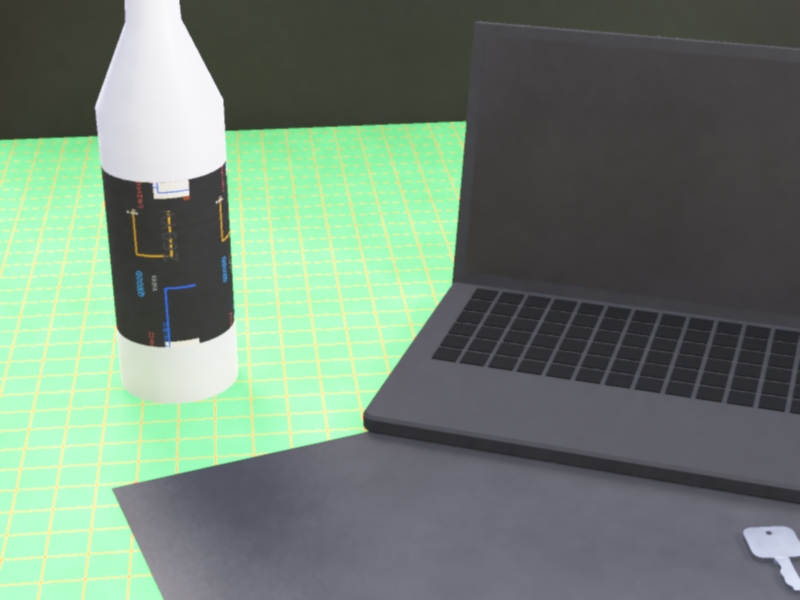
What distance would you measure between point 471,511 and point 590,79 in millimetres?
343

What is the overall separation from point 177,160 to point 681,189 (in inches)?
13.88

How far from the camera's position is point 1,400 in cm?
95.2

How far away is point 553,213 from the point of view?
105.0cm

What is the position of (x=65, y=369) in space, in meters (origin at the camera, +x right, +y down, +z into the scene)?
(-0.221, 0.046, 0.989)

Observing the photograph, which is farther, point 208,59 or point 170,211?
point 208,59

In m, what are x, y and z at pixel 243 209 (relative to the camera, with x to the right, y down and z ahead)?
(-0.130, -0.075, 1.239)

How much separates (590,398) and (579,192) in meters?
0.178

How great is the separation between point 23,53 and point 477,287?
536 mm

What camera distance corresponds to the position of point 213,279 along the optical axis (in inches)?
36.42

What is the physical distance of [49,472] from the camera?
0.875 metres

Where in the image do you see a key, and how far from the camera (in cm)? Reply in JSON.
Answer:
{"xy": [775, 551], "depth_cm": 79.6}

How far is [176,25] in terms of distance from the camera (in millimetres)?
873

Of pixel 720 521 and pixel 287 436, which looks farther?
pixel 287 436

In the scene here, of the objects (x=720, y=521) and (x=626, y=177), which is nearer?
(x=720, y=521)

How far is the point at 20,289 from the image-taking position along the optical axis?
1.100m

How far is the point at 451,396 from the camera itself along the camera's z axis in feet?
3.051

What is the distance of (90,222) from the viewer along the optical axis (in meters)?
1.214
